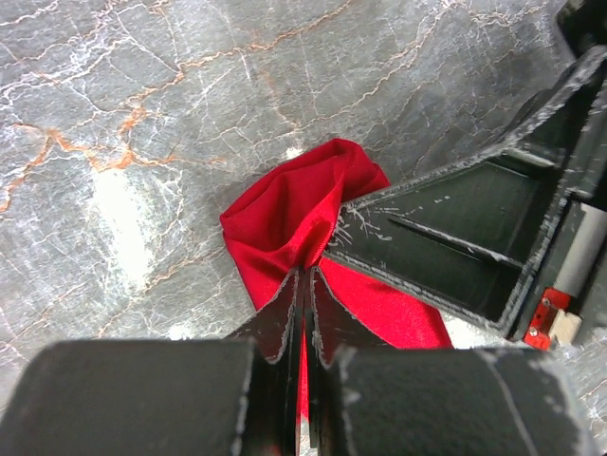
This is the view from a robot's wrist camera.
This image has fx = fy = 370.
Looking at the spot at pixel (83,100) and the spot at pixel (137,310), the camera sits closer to the spot at pixel (83,100).
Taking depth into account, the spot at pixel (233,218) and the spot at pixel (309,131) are 5 centimeters apart.
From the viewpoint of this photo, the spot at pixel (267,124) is 16 centimeters away.
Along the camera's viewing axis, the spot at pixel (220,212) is 16 centimeters out.
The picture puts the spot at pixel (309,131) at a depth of 16 centimeters.
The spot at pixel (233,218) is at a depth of 16 centimeters.
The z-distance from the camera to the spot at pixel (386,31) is 16 centimeters.
